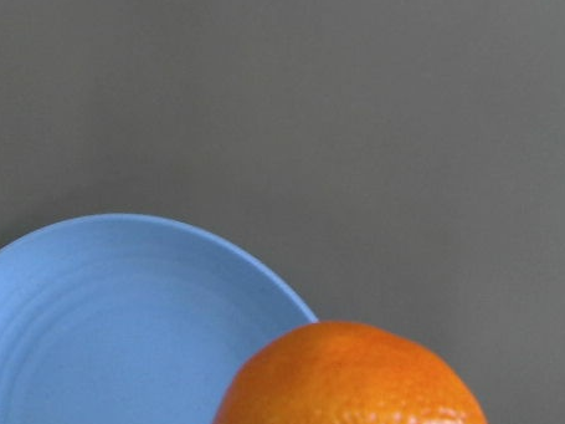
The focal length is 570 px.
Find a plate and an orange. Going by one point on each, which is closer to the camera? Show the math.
Plate: at (108, 327), depth ≈ 28.3 cm
Orange: at (334, 381), depth ≈ 12.8 cm
Compare the depths: 12.8 < 28.3
Closer to the camera: orange
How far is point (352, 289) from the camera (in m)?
0.269
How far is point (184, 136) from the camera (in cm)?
29.1
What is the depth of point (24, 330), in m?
0.283
